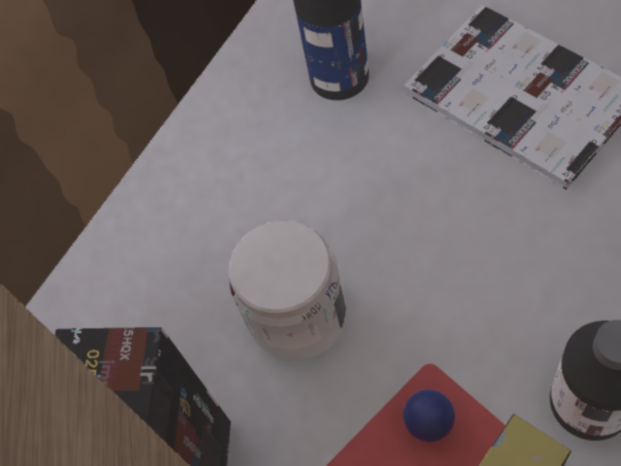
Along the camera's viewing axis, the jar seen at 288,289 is 25 inches out.
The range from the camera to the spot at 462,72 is 32 inches.
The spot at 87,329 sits 21 inches from the camera.
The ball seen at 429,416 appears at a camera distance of 25 inches.
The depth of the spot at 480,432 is 26 inches.
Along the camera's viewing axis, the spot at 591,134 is 30 inches out.
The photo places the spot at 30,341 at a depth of 12 inches.
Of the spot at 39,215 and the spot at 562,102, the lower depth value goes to the spot at 562,102.
